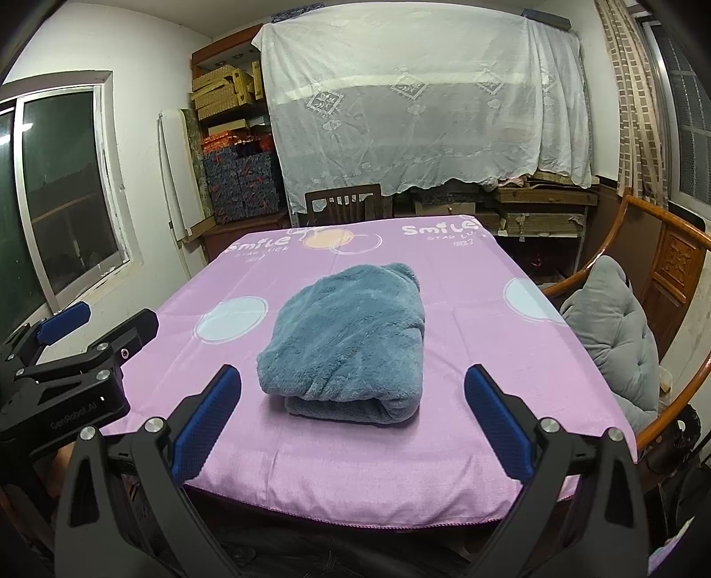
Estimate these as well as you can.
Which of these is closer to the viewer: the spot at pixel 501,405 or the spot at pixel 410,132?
The spot at pixel 501,405 is the nearer one.

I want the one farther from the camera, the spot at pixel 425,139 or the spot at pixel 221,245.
The spot at pixel 221,245 is more distant.

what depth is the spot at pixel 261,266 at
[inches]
Around 29.0 inches.

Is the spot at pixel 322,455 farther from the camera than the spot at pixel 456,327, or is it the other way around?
Farther: the spot at pixel 456,327

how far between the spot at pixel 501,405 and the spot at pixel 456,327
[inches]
Estimated: 14.2 inches.

